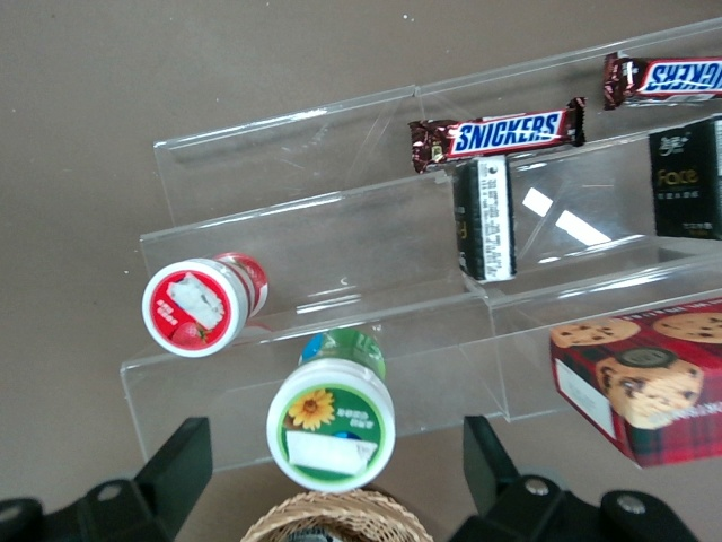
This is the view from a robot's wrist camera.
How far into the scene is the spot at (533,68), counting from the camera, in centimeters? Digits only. 38.6
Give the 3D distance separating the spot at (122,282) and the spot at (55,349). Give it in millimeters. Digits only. 96
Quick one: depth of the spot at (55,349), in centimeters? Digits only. 41.9
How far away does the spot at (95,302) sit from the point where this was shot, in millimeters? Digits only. 414
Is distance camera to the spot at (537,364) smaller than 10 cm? No
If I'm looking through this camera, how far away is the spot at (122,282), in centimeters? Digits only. 41.2
